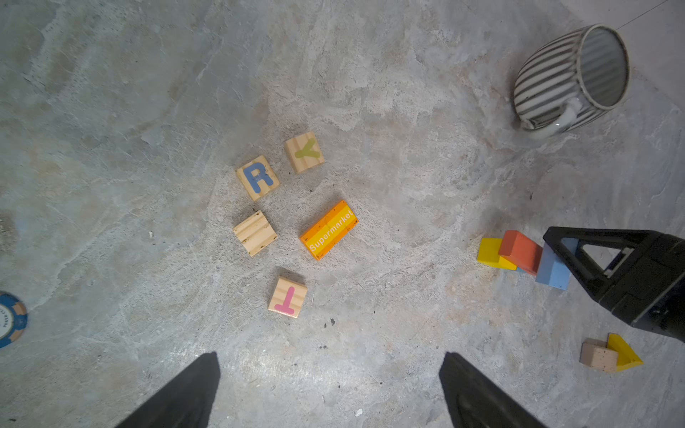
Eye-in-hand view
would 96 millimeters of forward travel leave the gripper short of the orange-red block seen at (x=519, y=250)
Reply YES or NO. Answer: YES.
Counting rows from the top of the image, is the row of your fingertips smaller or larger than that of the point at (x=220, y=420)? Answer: The row number is smaller for the fingertips.
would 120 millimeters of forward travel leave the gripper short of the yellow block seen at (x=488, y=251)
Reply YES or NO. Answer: YES.
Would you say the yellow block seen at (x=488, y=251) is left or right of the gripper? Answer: Confirmed: right.
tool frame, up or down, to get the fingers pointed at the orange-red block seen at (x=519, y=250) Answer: It's down in the gripper's frame.
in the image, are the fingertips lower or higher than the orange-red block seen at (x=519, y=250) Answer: In the image, the fingertips appear lower than the orange-red block seen at (x=519, y=250).
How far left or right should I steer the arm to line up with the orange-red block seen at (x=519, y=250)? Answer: Just about 8.6 inches to the right.
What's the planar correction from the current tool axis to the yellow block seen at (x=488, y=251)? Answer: It's 7.9 inches to the right and 2.8 inches down.
